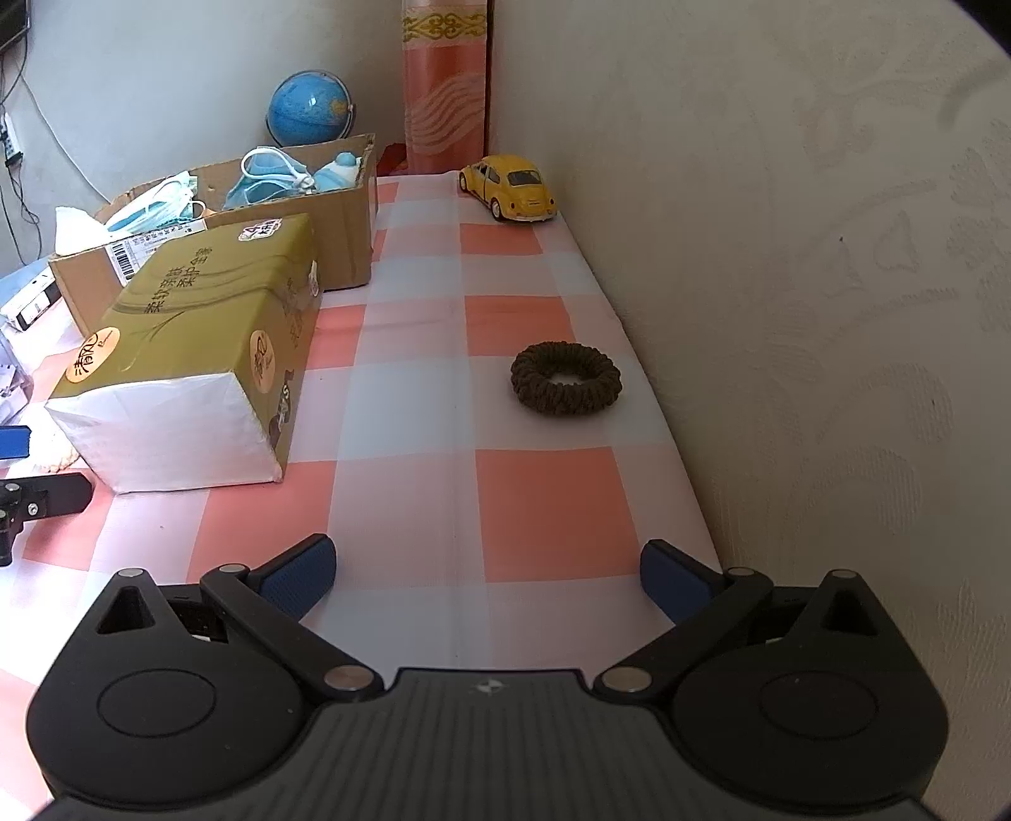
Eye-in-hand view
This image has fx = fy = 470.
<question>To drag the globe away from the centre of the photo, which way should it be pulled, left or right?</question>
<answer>left</answer>
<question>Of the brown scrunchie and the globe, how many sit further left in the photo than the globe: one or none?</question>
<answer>none</answer>
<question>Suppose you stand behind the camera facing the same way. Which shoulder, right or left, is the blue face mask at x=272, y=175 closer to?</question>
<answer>left</answer>
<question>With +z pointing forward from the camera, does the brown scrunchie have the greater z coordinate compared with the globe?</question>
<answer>no</answer>
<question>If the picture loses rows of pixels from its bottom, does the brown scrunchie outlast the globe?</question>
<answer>no</answer>
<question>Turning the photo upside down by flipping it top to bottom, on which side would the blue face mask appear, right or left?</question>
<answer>left</answer>
